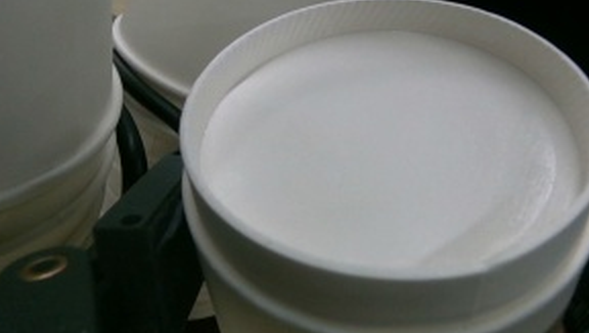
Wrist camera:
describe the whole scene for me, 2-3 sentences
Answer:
It's a close-up of white cups, with the nearest one on the right seen from above and others to the left and behind it. Dark green parts, one with a metal-rimmed hole, sit at the lower left, and black curved bars or wires run between the cups. The background at the upper right is dark.
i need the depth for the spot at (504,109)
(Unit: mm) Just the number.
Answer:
78
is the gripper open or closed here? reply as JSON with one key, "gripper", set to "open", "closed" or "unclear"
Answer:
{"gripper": "unclear"}
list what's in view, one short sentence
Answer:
White cups that look stacked, some black curved bars or wires, and dark green parts with a round hole at the lower left.
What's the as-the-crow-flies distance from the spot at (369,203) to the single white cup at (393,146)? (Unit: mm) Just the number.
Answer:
12
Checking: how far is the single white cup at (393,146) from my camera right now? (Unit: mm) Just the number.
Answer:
75
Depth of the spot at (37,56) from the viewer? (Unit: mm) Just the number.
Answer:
80
